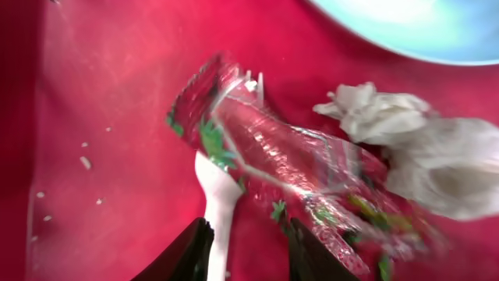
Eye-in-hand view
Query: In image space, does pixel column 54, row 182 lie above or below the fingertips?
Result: above
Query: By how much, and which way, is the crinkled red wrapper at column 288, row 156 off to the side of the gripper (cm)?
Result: right 1.6 cm
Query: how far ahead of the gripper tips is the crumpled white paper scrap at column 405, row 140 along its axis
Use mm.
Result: 14 mm
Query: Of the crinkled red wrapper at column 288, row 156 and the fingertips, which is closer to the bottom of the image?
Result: the fingertips
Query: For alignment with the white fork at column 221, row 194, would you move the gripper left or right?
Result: left
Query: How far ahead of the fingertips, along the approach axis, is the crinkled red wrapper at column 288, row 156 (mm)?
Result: 16 mm
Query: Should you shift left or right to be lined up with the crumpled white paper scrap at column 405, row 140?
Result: right
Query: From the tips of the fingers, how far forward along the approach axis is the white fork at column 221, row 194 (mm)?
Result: 17 mm
